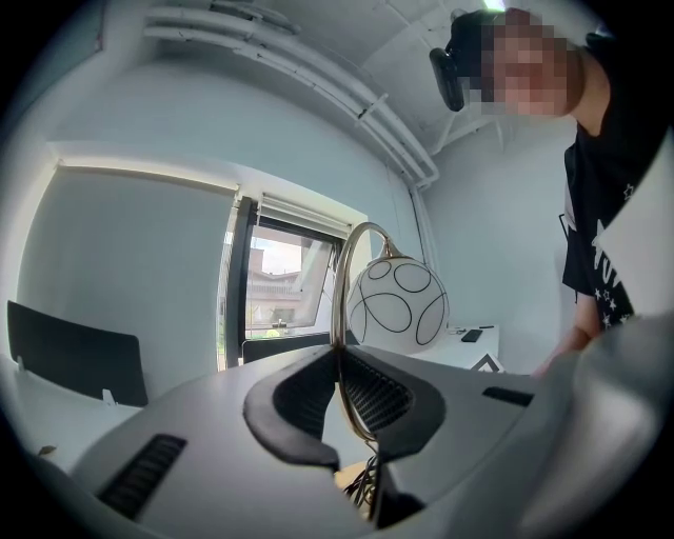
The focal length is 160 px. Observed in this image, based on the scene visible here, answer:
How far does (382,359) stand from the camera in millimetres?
82

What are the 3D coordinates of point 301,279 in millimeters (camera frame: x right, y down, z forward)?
(-242, 66, 1054)

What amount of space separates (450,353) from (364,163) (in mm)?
1694

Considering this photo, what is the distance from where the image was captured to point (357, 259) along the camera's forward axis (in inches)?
45.34

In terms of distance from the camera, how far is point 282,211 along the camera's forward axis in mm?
886

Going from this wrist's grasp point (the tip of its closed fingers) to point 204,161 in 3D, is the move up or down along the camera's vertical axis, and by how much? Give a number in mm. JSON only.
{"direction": "up", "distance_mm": 546}

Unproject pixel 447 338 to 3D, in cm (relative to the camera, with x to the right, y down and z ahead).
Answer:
(96.8, 60.9, 117.9)

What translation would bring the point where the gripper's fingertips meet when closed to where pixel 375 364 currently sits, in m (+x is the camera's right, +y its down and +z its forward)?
(0.012, -0.002, -0.033)

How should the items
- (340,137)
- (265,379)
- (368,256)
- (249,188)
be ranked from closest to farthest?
(265,379)
(249,188)
(368,256)
(340,137)

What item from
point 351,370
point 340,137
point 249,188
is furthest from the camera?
point 340,137

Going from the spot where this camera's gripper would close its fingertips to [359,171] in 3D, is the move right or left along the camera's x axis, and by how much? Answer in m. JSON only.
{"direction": "right", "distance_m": 0.181}

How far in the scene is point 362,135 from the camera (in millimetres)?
1361

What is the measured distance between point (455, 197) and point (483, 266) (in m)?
0.965

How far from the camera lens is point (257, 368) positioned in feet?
0.227

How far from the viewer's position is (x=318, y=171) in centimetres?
89.7

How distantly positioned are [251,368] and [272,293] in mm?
920

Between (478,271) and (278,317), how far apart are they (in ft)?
6.845

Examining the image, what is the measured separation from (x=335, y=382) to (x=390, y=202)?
1.630 m

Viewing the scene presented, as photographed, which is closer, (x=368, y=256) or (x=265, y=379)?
(x=265, y=379)

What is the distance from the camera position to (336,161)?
41.15 inches

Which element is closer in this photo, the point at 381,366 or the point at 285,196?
the point at 381,366

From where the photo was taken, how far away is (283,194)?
0.836m

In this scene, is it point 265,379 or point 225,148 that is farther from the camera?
point 225,148

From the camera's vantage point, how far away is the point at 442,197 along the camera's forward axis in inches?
71.83

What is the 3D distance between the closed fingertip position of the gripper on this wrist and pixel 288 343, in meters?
0.512

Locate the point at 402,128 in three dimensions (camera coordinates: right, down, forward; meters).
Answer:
(0.646, -1.398, 1.200)

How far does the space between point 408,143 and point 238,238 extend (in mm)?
1982
